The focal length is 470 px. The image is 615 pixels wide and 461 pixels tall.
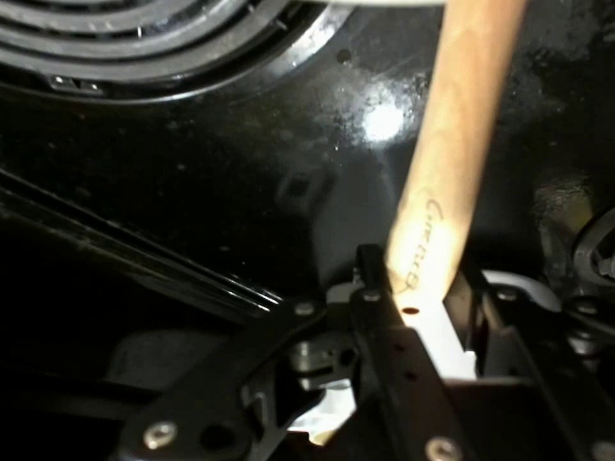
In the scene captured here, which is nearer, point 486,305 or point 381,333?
point 381,333

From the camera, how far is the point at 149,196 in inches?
11.50

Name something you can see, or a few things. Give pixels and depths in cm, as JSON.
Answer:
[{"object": "spoon", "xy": [459, 128], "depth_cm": 13.3}]

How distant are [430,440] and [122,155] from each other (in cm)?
23.3

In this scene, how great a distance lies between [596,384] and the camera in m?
0.084

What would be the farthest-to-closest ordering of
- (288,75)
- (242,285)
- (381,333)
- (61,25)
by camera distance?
(242,285) > (288,75) > (61,25) > (381,333)

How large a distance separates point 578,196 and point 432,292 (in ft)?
0.690

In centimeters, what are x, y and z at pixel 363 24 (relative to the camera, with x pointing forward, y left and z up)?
(18.7, -2.3, 8.3)

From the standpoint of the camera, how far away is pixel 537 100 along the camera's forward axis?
0.225 metres

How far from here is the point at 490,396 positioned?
9.0 centimetres

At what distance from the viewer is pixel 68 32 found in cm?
17.7

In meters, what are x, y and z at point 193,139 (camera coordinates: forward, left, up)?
(0.247, 0.059, 0.047)

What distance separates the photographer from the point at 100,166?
0.265 meters

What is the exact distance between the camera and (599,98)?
224mm

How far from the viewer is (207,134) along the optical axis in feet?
0.800

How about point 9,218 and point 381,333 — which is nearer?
point 381,333

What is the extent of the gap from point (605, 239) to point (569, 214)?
0.163 feet

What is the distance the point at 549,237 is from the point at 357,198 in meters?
0.163
